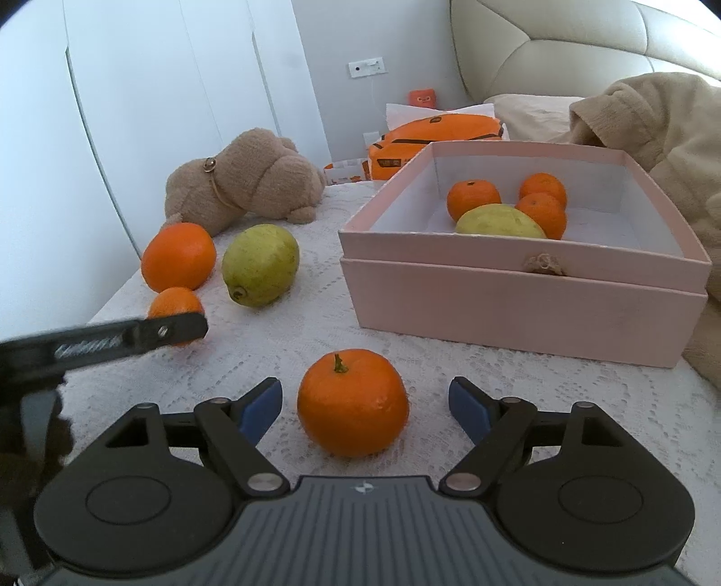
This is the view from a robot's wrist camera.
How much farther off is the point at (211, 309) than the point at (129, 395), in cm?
7.0

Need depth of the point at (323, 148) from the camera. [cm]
162.9

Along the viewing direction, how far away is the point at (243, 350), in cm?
22.1

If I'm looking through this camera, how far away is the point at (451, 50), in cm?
119.6

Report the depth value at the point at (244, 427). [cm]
9.0

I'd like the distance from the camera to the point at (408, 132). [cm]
33.5

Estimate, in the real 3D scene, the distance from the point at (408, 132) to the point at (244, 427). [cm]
34.3

